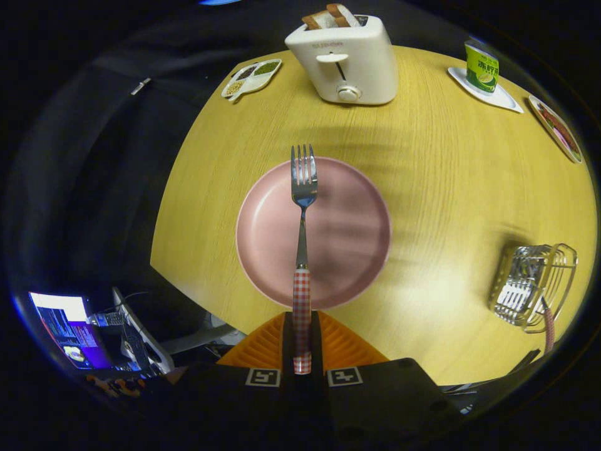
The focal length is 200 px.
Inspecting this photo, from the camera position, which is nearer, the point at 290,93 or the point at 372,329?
the point at 372,329

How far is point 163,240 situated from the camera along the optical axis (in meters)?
0.45

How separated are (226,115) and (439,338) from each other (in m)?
0.66

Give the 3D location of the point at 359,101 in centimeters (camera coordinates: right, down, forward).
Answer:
(9.3, -23.0, 26.1)

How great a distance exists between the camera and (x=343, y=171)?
260mm

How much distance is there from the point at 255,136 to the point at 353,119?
7.53 inches

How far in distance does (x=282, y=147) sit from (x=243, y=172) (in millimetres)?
89

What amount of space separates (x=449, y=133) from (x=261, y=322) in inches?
17.96

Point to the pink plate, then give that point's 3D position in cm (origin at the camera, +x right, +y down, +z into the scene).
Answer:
[349,263], at (6.2, 5.5, 25.3)

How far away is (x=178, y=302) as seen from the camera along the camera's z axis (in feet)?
3.10

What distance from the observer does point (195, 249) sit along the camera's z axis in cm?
38.9

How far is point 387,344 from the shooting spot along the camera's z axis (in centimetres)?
21.2

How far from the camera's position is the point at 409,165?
0.789ft

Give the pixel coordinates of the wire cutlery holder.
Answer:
[533,285]

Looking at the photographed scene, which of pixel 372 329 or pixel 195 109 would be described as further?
pixel 195 109

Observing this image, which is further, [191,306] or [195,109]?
[191,306]

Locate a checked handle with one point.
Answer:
(549, 325)

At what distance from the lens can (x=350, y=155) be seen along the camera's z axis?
0.28m

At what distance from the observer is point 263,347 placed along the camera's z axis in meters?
0.09

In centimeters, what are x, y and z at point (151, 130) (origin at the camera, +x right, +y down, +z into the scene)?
(-64.4, -47.9, 61.3)
